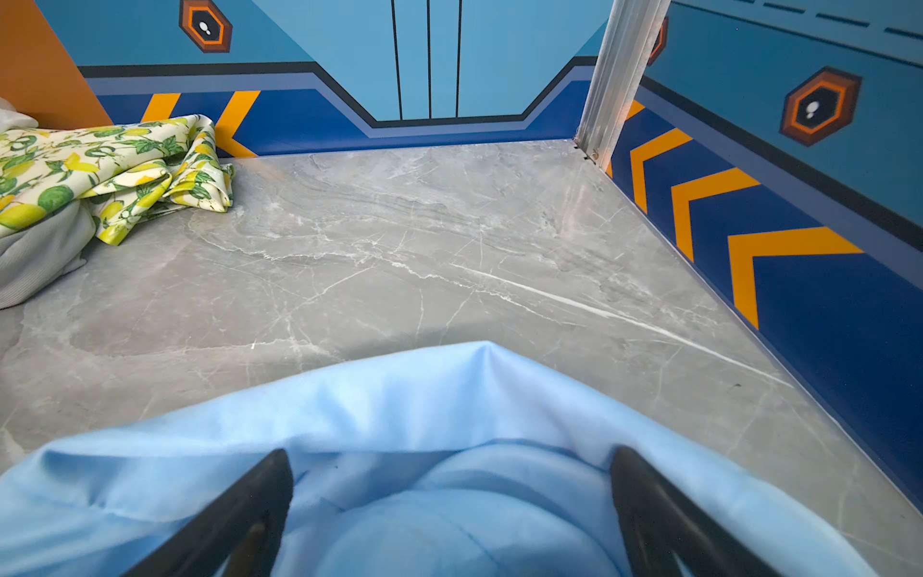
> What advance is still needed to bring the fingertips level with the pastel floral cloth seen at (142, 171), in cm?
22.6 cm.
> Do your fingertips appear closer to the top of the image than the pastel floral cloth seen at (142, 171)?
No.
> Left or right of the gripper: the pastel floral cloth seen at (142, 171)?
Left.
